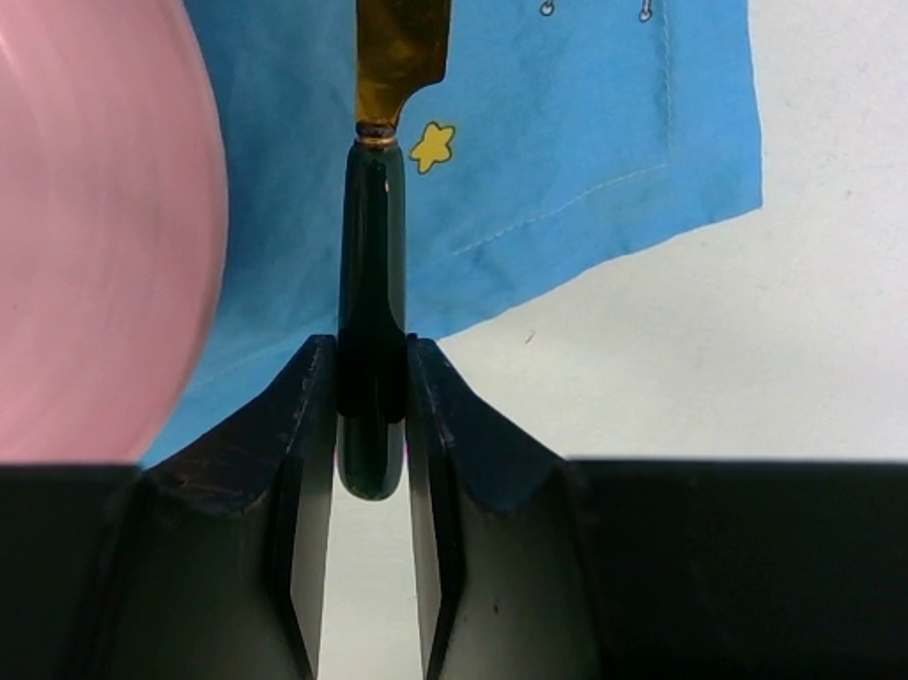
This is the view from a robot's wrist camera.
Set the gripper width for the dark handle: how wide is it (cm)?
About 1.2 centimeters
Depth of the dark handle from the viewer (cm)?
About 12.7 centimeters
